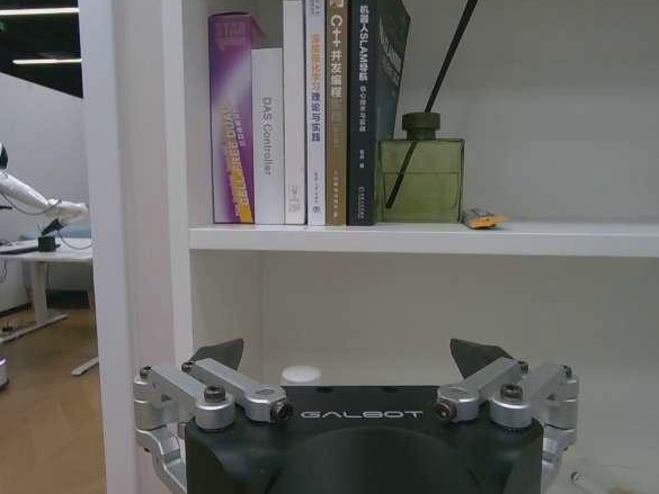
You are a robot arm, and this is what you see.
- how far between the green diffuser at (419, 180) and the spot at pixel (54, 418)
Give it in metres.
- 2.340 m
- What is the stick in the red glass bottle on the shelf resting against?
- The glass bottle is green, not red.
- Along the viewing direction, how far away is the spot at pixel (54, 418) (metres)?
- 2.100 m
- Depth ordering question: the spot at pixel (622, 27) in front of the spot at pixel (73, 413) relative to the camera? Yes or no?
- yes
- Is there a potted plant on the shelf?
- No, there is no potted plant on the shelf.
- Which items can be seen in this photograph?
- The photograph shows a white shelving unit, upright books and boxes, a glass bottle holding a dark stick, a small orange and grey object, a round white object, a black and silver gripper, and part of a room with a white table and a white robotic arm.
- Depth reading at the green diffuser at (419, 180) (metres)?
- 0.469 m
